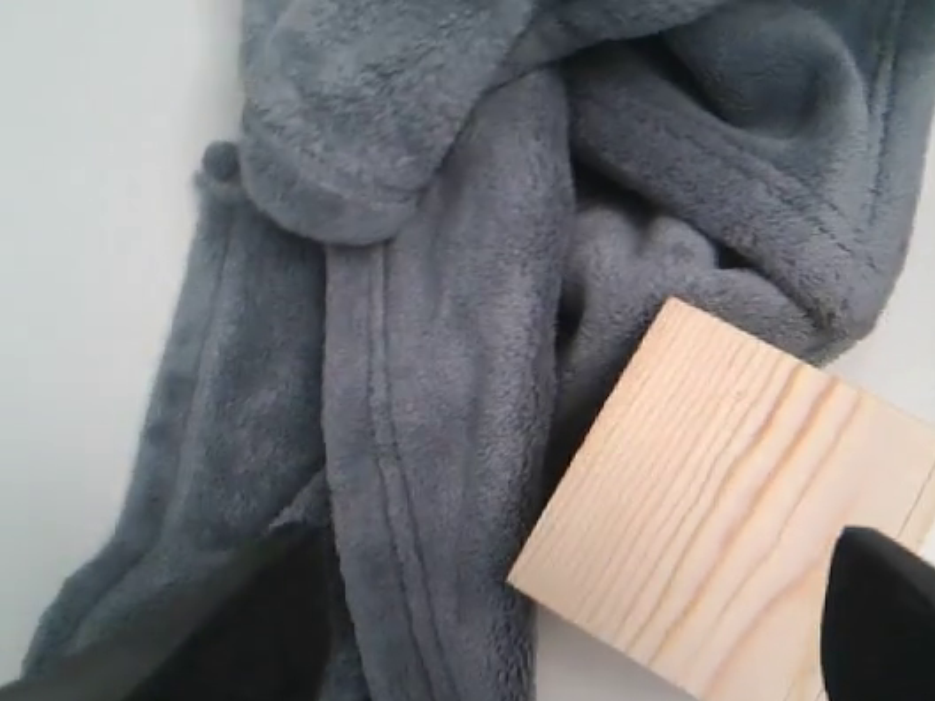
When the cube near (746, 533) is moved to the towel near (443, 353), does it go right or left in the photo?

Left.

Would the fingertips overshoot the towel near (443, 353) if the gripper advanced 72 mm? Write 1 for yes and 0 for no.

0

